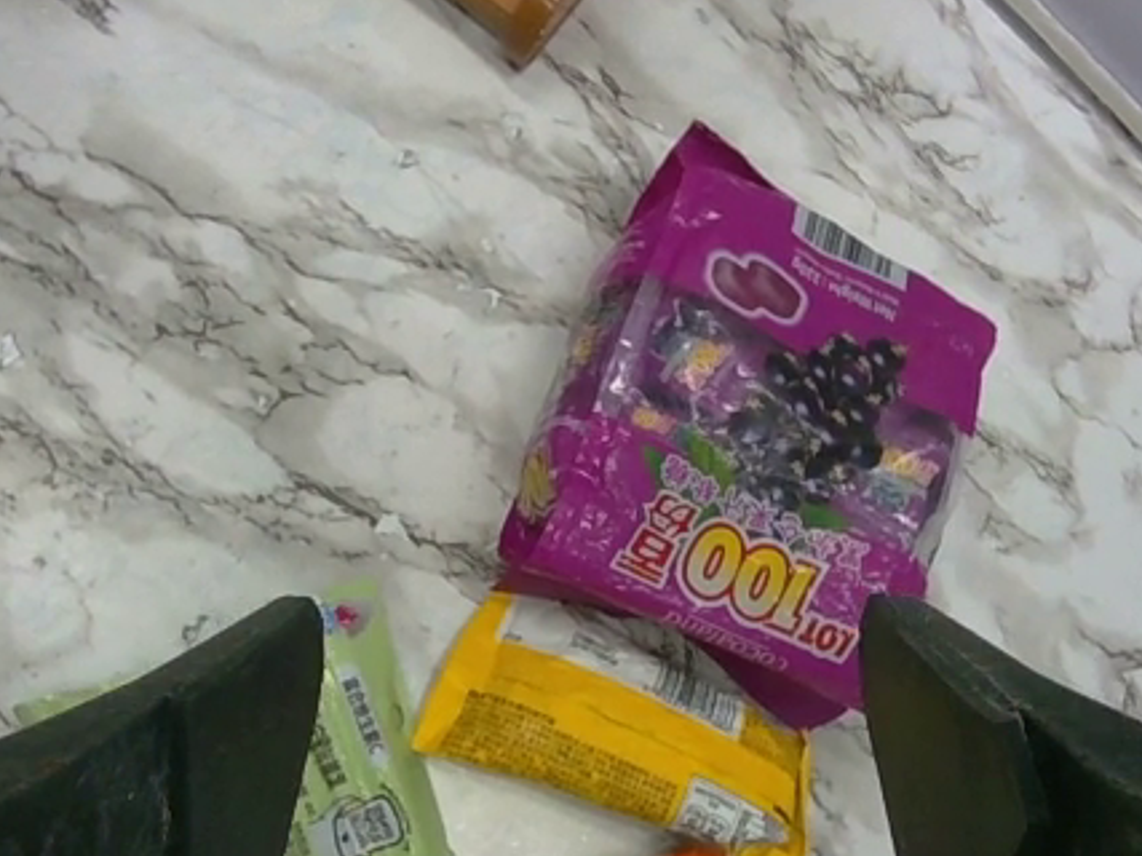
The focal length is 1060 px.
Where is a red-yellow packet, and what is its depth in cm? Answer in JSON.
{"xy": [546, 699], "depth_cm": 32.0}
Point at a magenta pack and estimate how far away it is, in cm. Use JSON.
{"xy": [760, 413], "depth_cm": 33.1}
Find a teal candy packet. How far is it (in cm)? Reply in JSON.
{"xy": [370, 827], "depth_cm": 30.2}
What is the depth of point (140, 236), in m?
0.332
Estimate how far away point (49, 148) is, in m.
0.328
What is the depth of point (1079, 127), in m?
0.517
